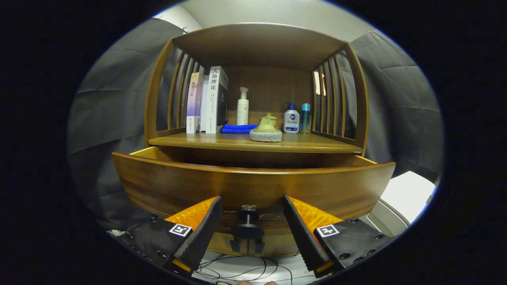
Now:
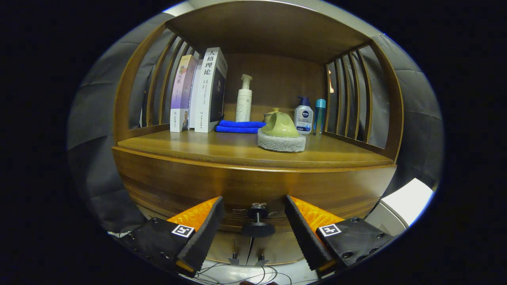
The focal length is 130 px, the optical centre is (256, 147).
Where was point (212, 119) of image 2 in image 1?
[218, 124]
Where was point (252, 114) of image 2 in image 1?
[250, 119]
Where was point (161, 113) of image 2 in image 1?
[178, 119]
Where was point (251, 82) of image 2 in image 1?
[248, 93]
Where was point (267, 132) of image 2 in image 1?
[255, 130]
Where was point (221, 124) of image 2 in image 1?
[225, 127]
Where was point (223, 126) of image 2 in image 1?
[227, 128]
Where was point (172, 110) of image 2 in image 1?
[188, 117]
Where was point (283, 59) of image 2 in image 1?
[275, 70]
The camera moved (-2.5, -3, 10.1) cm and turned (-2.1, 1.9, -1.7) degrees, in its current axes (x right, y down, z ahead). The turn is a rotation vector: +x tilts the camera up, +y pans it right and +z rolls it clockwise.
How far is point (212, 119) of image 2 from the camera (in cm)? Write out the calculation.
Match in image 1: (218, 124)
Lens distortion: too large to triangulate
Depth ≈ 30.8 cm
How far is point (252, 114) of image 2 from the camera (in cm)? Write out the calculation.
Match in image 1: (250, 119)
Lens distortion: too large to triangulate
Depth ≈ 46.3 cm
